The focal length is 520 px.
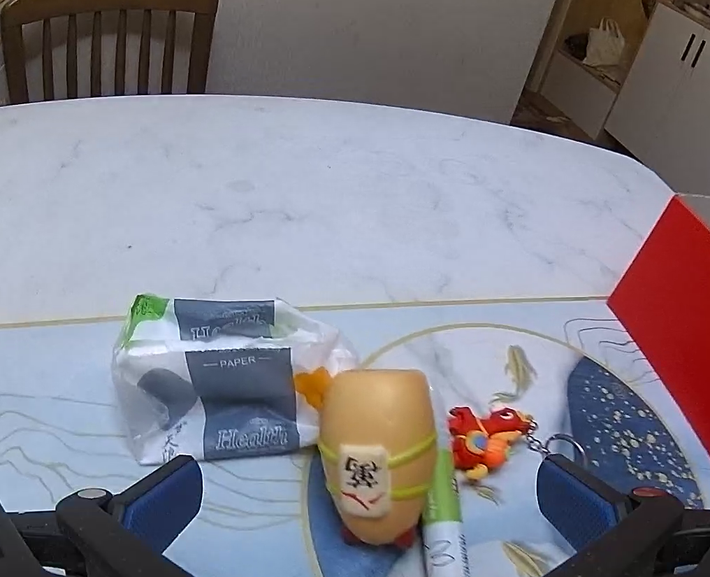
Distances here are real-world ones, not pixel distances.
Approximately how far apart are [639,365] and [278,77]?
104.0 cm

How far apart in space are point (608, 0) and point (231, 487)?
10.251 ft

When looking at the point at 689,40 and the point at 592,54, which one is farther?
the point at 592,54

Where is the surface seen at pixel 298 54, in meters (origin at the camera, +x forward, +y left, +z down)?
(1.107, 0.130, -0.536)

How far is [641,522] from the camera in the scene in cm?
7.6

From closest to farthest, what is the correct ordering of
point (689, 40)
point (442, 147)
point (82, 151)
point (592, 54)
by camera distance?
point (82, 151) → point (442, 147) → point (689, 40) → point (592, 54)

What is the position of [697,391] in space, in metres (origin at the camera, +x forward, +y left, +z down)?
(0.294, -0.232, 0.065)

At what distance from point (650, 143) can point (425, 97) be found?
1522 mm

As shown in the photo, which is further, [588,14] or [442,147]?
[588,14]

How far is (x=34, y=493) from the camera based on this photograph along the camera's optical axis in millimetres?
192

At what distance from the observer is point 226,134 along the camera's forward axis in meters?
0.443

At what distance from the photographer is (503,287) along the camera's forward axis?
363 mm

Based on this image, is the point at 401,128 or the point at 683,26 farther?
the point at 683,26

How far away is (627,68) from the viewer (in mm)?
2293

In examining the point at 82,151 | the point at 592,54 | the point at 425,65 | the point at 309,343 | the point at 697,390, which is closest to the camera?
the point at 309,343

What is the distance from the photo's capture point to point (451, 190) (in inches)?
17.56

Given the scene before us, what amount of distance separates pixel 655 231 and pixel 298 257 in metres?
0.249

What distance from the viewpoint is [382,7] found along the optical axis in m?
1.079

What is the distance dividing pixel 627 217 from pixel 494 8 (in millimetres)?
892

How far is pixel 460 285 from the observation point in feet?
1.159

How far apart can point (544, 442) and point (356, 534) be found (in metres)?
0.130

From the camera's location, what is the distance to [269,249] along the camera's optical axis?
342 mm

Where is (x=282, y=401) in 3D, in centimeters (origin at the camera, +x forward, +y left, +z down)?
(22.8, 3.2, 5.0)
